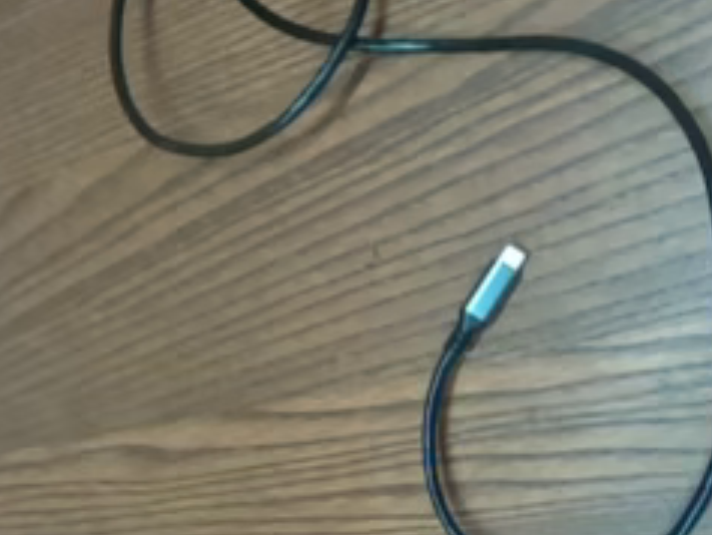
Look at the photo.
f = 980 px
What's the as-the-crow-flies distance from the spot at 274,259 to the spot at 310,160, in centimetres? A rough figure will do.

~4 cm

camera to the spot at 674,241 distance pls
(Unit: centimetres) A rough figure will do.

Roughly 31 cm from the viewpoint.

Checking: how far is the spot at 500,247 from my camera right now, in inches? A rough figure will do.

Around 14 in.

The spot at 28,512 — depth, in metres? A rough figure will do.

0.47 m or so.

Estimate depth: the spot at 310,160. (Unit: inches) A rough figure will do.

That's 15 in.

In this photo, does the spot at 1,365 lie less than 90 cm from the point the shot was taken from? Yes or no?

Yes

